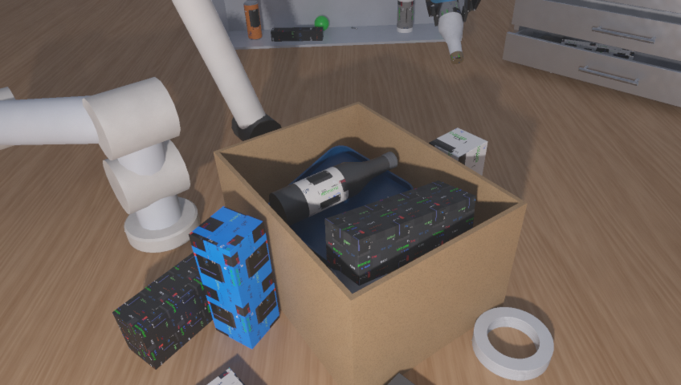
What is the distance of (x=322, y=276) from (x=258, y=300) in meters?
0.182

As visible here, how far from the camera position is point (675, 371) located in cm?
71.6

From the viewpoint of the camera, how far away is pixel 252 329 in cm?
75.5

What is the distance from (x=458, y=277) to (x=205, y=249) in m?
0.349

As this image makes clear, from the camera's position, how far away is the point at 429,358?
749 millimetres

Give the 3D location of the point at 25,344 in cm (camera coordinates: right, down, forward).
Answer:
(-50.6, 24.4, 79.6)

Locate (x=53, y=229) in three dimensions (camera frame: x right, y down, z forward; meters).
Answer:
(-0.594, 0.077, 1.027)

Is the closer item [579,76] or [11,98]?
[11,98]

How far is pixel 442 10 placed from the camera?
1.205 m

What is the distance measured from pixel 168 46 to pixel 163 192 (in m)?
1.157

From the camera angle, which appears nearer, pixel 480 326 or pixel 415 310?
pixel 415 310

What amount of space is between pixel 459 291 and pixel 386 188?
0.767ft

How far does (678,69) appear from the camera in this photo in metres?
1.426

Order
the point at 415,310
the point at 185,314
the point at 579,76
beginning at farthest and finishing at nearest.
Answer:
1. the point at 579,76
2. the point at 185,314
3. the point at 415,310

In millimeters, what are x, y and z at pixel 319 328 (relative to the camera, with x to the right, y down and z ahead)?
(-30, 191, 696)

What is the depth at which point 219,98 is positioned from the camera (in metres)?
1.501

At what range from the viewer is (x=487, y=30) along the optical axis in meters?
1.891

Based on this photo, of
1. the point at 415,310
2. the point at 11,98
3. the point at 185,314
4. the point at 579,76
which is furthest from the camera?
the point at 579,76

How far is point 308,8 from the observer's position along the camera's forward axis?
192.1 centimetres

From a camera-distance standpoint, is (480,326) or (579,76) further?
(579,76)

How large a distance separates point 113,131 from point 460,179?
548 millimetres

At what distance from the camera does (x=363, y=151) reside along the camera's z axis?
1001 mm

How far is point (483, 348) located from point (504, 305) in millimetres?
121
